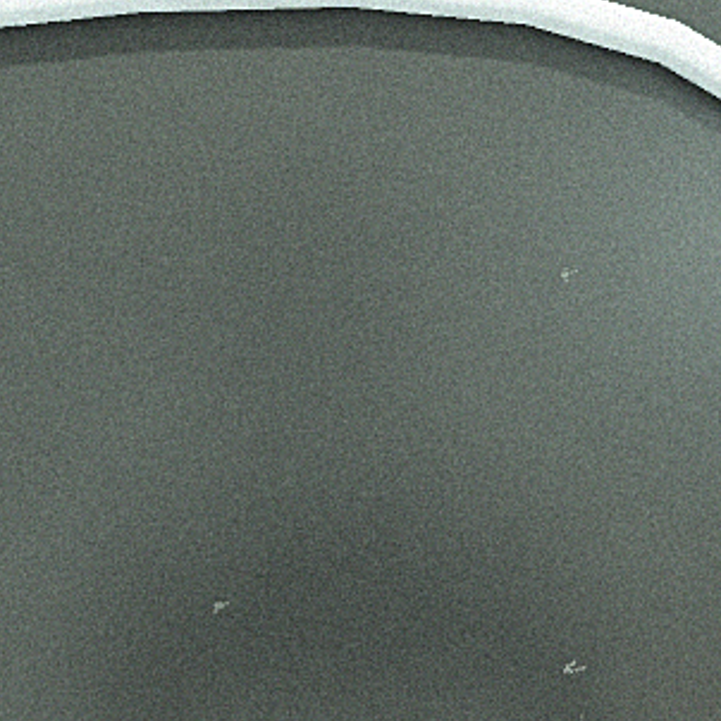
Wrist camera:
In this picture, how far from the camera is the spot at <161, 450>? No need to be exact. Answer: about 168 millimeters
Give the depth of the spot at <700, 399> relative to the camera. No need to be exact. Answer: about 171 millimeters
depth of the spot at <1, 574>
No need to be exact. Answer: about 168 millimeters
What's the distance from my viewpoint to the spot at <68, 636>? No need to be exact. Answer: about 169 millimeters
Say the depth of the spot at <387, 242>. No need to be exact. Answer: about 167 millimeters
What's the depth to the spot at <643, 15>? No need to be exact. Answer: about 162 millimeters
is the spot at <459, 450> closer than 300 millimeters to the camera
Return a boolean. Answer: true
